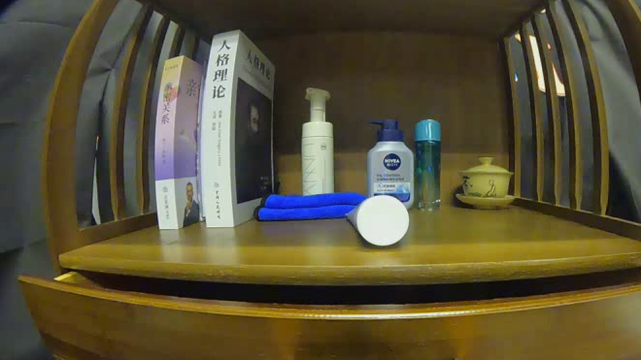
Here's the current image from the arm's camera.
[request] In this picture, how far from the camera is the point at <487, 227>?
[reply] Roughly 10.8 in
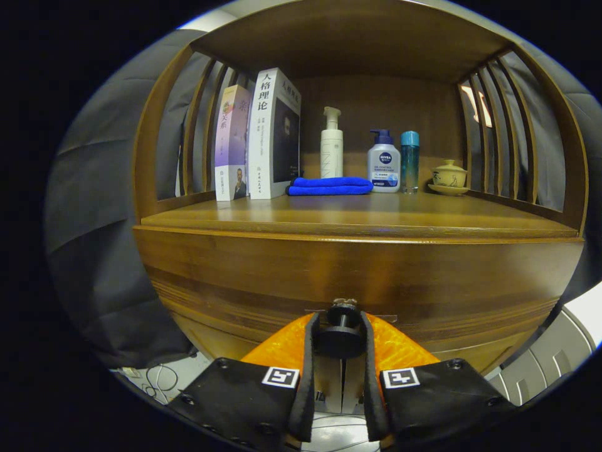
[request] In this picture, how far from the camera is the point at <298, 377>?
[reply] Roughly 2.4 in
